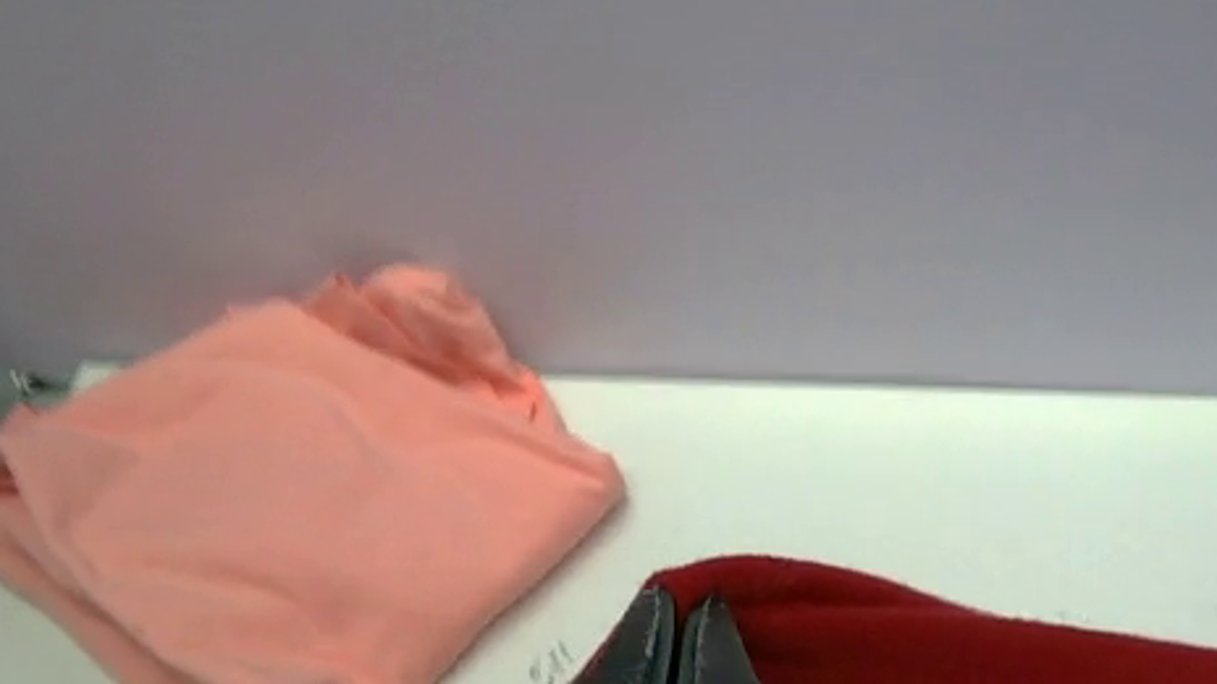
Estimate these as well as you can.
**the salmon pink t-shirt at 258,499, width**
22.7 centimetres.

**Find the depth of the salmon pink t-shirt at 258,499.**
43.1 centimetres.

